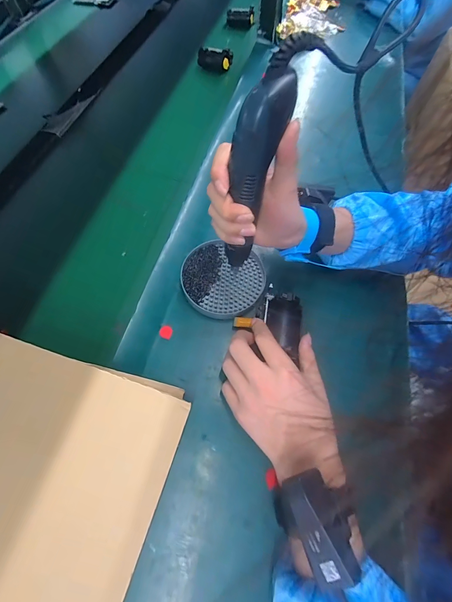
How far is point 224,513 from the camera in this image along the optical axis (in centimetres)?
31.7

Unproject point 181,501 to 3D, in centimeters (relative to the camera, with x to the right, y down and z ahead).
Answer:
(-4.6, 20.3, 31.9)

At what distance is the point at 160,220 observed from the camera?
0.457 m

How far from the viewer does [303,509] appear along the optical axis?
239 millimetres

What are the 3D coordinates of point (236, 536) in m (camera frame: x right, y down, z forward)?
(0.011, 0.231, 0.313)

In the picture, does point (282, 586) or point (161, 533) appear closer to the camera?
point (282, 586)

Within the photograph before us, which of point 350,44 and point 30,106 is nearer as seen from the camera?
point 350,44

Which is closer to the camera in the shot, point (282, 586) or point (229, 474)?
point (282, 586)

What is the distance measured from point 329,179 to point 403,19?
23.44 inches

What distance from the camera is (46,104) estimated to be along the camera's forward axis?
868 mm

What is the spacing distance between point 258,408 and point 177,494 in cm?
12.6

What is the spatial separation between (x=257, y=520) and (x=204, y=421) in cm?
10.6

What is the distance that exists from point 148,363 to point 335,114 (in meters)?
0.603

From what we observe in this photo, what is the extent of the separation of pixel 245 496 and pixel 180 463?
0.075 meters

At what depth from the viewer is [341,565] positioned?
229mm

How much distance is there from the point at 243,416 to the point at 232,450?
5.2cm

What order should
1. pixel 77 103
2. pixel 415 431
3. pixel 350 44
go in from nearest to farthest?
1. pixel 415 431
2. pixel 77 103
3. pixel 350 44

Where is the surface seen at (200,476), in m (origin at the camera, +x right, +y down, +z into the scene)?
(-0.027, 0.184, 0.328)

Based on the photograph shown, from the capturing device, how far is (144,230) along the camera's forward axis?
449mm

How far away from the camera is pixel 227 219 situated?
282 millimetres

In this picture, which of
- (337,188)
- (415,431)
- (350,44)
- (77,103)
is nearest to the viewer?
(415,431)

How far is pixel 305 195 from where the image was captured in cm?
35.0

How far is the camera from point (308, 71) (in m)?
0.642
